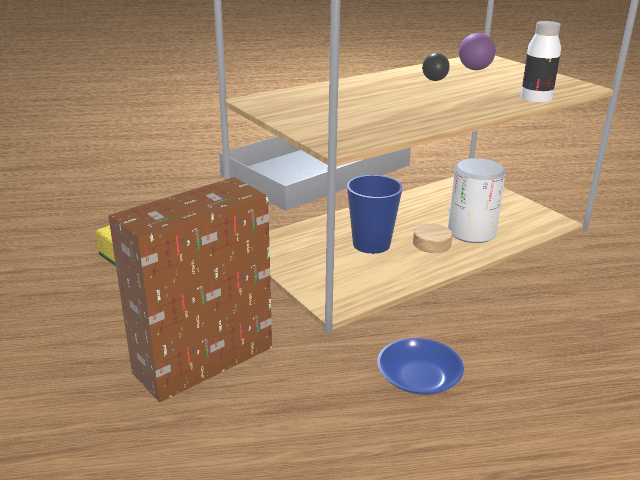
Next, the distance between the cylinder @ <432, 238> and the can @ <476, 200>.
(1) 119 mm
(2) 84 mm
(2) 84 mm
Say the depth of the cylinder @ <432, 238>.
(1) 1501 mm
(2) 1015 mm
(2) 1015 mm
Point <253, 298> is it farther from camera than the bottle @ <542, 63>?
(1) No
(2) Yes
(1) No
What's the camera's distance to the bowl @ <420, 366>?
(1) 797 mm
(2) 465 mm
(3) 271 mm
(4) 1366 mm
(1) 797 mm
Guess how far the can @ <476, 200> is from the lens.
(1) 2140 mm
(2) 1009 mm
(2) 1009 mm
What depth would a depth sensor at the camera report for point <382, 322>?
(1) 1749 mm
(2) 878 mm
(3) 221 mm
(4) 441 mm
(2) 878 mm
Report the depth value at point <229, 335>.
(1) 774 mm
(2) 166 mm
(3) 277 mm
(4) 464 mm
(1) 774 mm
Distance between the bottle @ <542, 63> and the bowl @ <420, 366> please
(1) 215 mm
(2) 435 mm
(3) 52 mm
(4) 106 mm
(2) 435 mm
